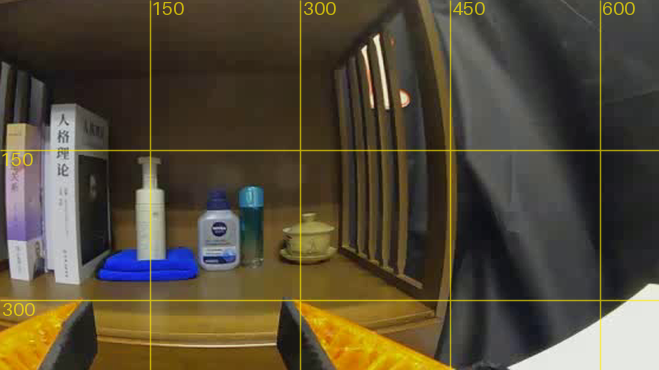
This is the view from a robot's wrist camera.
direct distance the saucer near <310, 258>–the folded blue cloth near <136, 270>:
262 mm
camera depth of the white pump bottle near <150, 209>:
518 mm
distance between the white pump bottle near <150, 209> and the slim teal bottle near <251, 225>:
153 mm
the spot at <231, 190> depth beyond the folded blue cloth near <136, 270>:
198 mm
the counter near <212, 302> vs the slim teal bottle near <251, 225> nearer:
The counter
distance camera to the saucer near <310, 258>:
599 mm
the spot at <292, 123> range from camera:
689 mm
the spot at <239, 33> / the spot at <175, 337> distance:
435 mm
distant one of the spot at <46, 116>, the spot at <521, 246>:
The spot at <521, 246>
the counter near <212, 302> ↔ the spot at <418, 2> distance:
444 mm
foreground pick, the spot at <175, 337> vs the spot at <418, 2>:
The spot at <175, 337>
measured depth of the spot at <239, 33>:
481 mm
